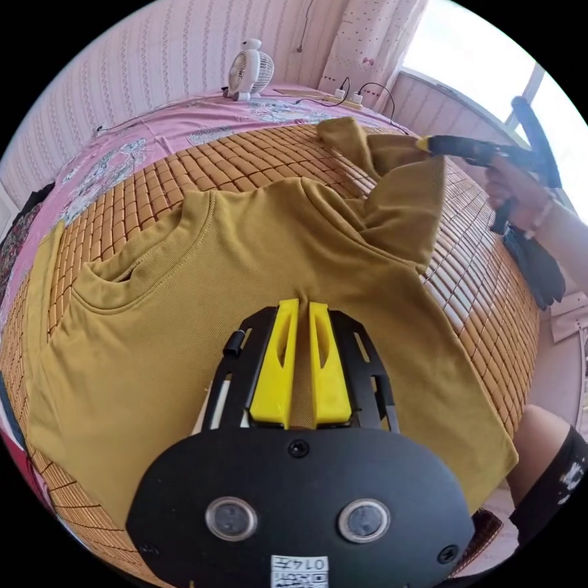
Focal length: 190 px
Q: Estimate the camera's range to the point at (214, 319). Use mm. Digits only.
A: 168
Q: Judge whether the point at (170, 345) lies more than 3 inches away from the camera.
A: Yes.
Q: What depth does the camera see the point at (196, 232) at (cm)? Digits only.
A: 20.0
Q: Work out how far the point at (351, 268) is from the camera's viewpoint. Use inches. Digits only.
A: 7.8
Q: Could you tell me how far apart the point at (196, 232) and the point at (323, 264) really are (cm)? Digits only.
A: 15.4
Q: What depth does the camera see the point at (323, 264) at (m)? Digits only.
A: 0.204
